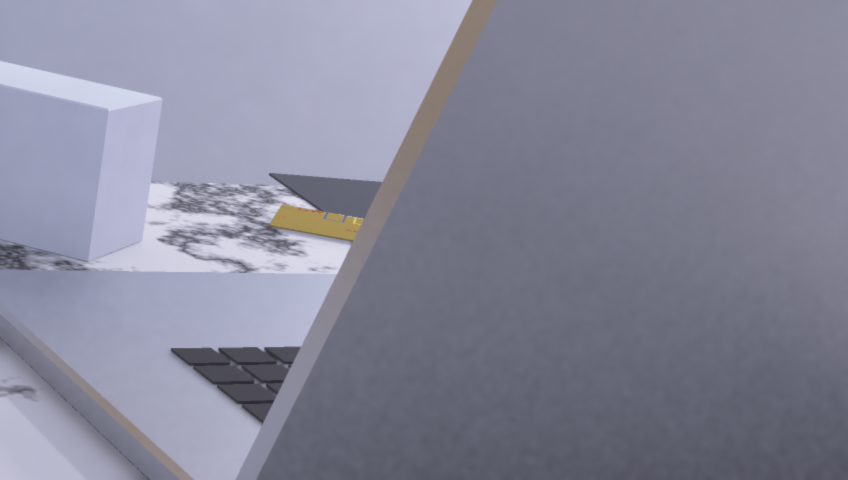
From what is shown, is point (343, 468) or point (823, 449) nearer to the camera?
point (343, 468)

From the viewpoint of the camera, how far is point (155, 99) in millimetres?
817

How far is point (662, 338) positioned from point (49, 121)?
1.163ft

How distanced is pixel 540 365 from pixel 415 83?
3.081 feet

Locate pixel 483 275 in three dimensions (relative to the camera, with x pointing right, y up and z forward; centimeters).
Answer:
(1.6, -0.9, 47.0)

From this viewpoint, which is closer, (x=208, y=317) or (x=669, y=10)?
(x=669, y=10)

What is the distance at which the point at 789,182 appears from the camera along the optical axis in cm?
49.7

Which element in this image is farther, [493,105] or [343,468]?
[343,468]

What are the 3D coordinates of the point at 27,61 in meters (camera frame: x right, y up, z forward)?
(-0.273, 0.123, 1.236)

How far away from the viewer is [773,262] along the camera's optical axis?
522 millimetres

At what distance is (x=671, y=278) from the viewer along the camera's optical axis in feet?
1.66

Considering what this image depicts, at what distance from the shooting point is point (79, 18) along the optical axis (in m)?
1.25

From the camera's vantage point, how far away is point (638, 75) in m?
0.44

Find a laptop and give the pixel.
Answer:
(522, 275)

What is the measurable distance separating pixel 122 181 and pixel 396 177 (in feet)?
1.27

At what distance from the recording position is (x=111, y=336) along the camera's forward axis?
0.65 meters

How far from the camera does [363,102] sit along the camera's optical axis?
1.41 meters

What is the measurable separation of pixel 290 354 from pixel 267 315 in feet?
0.17
